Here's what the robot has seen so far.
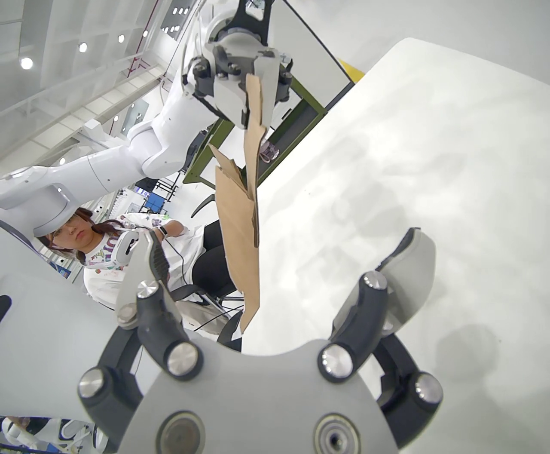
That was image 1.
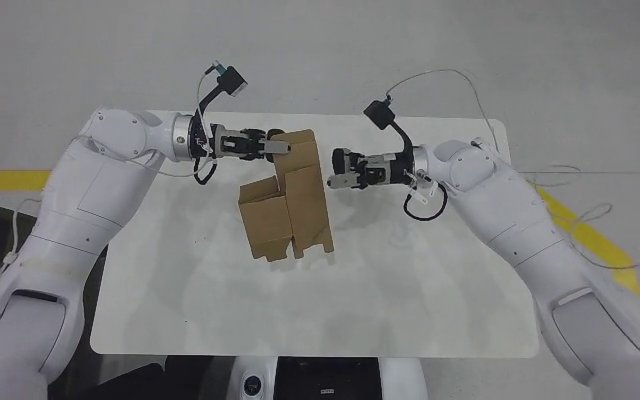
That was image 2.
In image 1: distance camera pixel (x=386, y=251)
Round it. About 11 inches
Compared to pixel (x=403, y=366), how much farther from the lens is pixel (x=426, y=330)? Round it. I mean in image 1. About 5 inches
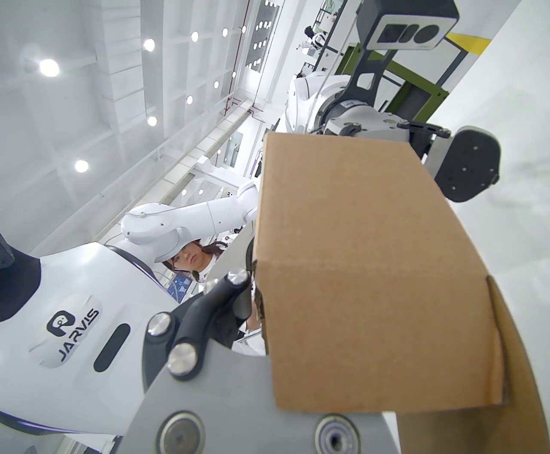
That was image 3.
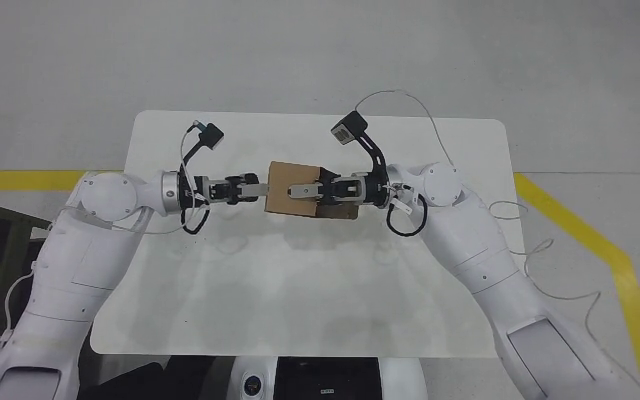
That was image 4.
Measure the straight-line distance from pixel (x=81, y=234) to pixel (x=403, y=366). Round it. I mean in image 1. About 44 inches
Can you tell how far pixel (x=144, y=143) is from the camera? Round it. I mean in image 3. About 191 inches
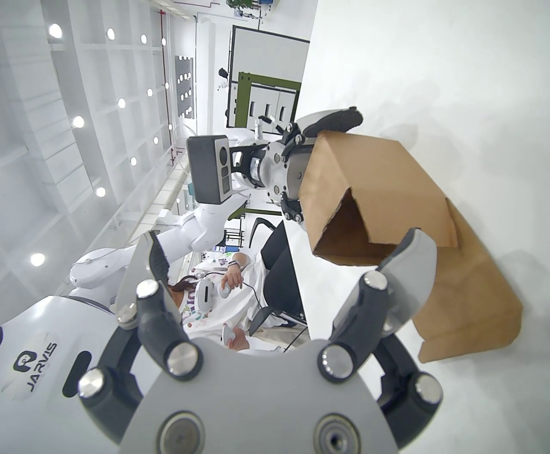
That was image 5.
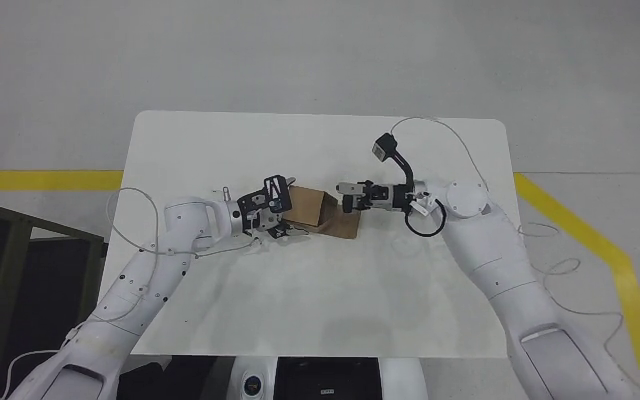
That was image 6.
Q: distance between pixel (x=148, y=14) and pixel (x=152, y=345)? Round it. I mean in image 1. About 321 inches
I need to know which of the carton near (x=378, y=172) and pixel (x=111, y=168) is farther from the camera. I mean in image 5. Pixel (x=111, y=168)
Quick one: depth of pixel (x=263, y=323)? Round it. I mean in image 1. About 16 inches
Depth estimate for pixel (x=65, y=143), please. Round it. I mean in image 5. About 152 inches
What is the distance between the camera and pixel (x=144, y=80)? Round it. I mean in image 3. About 173 inches
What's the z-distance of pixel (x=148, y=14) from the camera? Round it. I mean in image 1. About 201 inches
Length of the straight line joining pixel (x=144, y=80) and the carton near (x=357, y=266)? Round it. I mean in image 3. About 236 inches
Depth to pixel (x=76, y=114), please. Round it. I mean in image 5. About 162 inches
